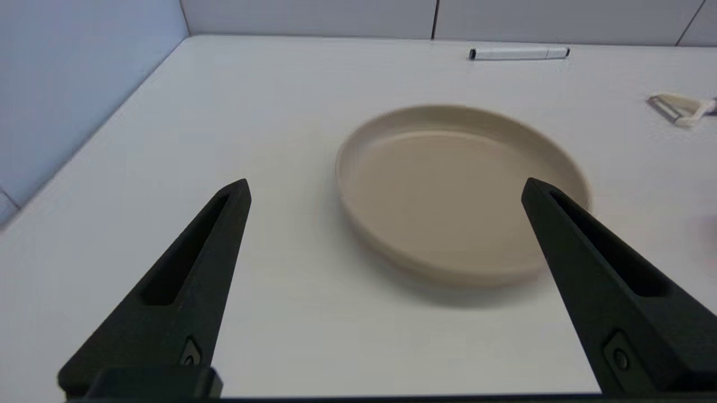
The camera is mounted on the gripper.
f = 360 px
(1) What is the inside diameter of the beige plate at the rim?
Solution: 20.5 centimetres
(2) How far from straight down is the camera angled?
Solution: 46°
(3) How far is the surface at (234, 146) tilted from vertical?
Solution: 90°
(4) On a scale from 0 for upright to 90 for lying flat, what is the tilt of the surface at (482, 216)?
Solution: 88°
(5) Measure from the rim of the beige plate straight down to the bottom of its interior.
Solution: 2.6 centimetres
